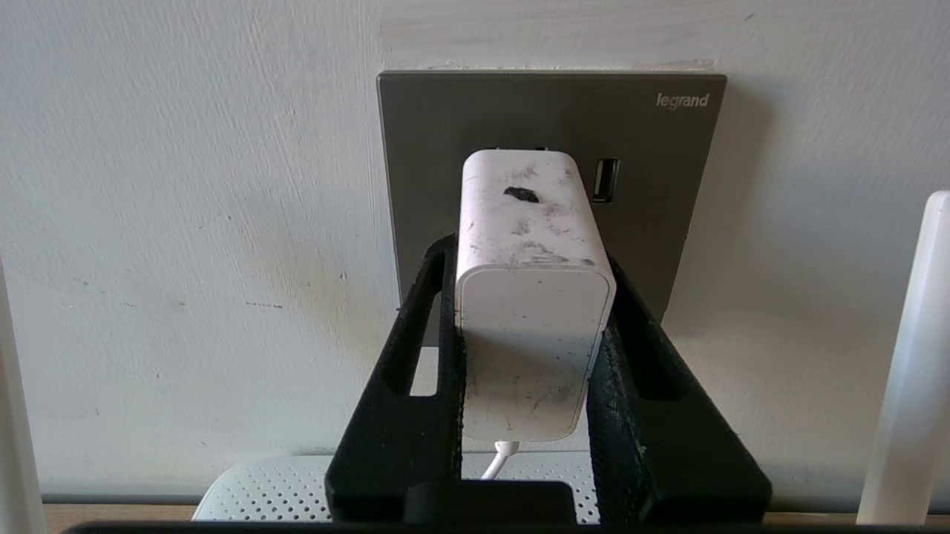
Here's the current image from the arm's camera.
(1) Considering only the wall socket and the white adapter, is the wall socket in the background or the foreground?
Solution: the background
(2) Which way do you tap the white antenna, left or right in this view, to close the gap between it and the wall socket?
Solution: left
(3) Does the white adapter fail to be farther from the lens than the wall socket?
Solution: yes
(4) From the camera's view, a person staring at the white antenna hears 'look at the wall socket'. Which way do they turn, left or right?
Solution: left
